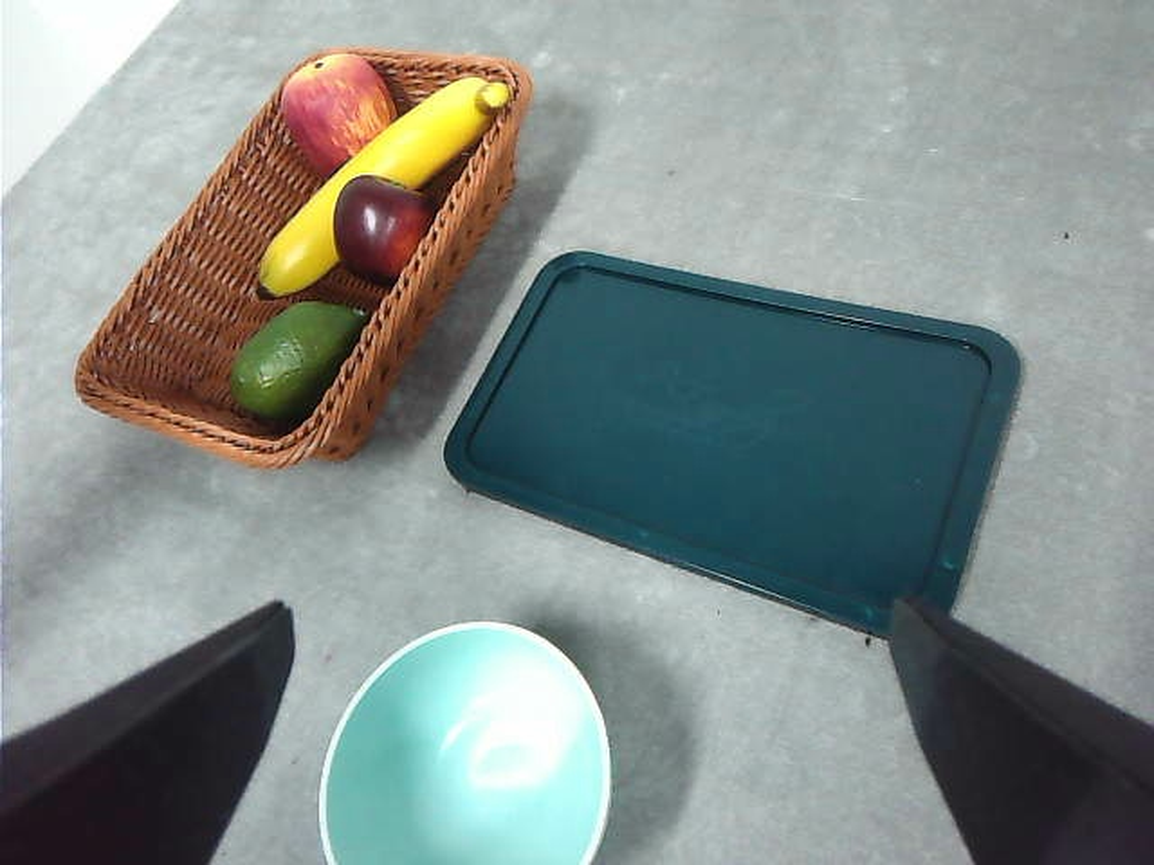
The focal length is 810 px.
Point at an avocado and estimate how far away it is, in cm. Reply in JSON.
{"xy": [293, 357], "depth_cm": 44.3}
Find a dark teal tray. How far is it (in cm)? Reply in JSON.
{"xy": [731, 435], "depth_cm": 41.5}
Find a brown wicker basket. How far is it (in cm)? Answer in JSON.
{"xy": [154, 352], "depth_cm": 50.6}
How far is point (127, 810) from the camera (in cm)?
8.6
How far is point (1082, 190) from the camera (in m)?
0.432
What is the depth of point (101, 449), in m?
0.532
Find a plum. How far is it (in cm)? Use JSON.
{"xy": [381, 224], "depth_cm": 46.4}
